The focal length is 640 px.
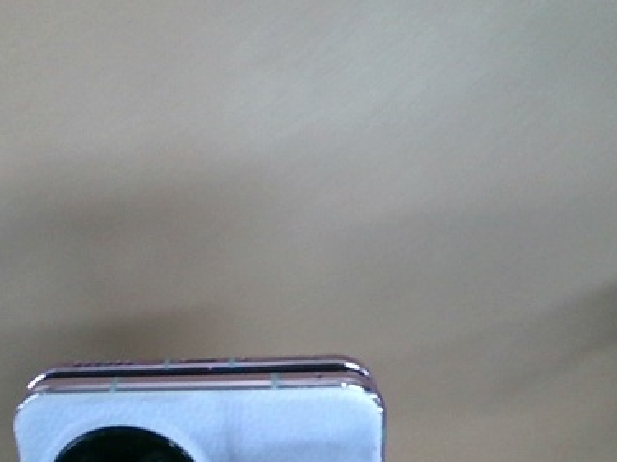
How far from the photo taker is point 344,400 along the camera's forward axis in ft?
0.400

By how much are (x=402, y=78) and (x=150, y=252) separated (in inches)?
4.85

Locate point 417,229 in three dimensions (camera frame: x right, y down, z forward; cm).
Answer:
(4.5, 0.0, 27.1)

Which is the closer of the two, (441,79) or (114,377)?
(114,377)

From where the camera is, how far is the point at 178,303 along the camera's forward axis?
0.854ft

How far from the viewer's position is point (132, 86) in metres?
0.249

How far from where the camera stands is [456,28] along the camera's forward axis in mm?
264

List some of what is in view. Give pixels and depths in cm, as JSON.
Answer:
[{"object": "pale lavender phone", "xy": [265, 454], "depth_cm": 12.2}]

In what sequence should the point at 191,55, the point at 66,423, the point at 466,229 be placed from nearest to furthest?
the point at 66,423
the point at 191,55
the point at 466,229

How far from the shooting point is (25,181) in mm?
246

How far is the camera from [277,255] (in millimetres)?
264

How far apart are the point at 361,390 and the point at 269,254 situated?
14.5 cm

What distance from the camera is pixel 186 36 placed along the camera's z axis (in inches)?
9.82

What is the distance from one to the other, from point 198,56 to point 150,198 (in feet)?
0.192

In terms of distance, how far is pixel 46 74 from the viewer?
0.244m

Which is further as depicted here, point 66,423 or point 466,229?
point 466,229

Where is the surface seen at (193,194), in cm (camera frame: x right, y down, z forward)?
(-4.7, -1.4, 25.6)

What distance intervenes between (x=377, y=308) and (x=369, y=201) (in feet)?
0.149
